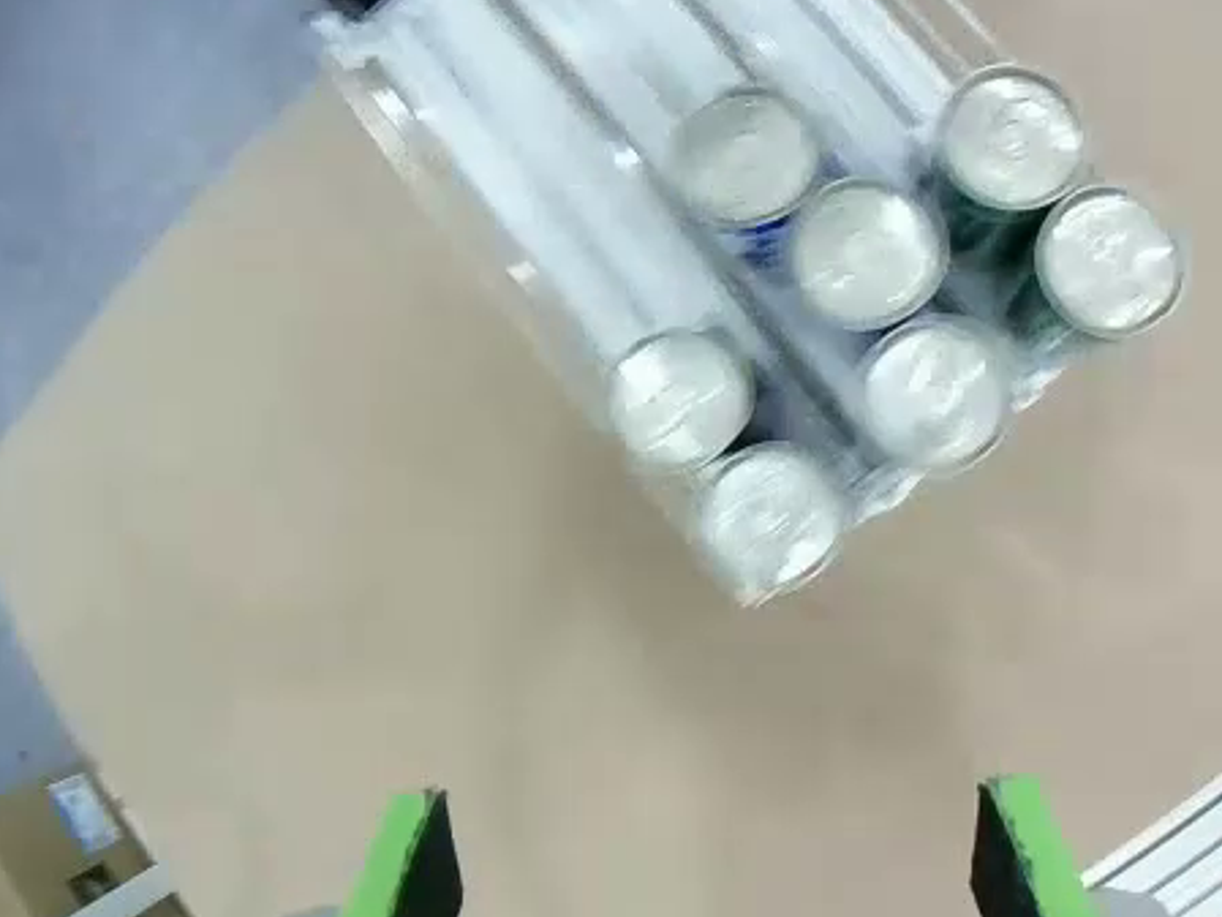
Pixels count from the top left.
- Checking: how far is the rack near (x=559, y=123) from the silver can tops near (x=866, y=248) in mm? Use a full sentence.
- From the rack near (x=559, y=123) to the silver can tops near (x=866, y=248) it is 225 mm.
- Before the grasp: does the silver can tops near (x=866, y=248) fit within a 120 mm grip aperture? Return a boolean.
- true
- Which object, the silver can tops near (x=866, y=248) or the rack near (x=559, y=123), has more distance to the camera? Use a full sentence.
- Depth comparison of the silver can tops near (x=866, y=248) and the rack near (x=559, y=123): the farther is the rack.
